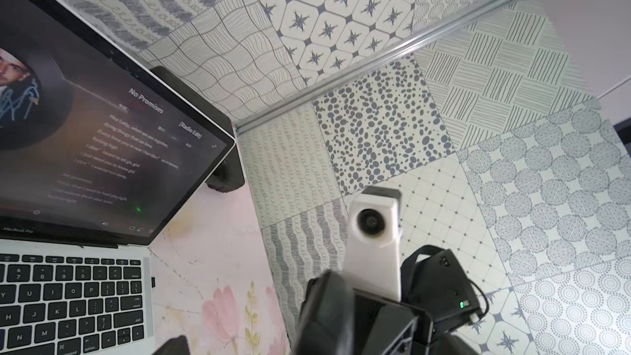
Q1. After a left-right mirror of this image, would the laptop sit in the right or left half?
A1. Right.

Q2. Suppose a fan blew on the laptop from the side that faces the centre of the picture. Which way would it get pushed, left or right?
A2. Left.

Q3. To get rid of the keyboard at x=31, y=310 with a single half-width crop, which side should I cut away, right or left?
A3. Left.

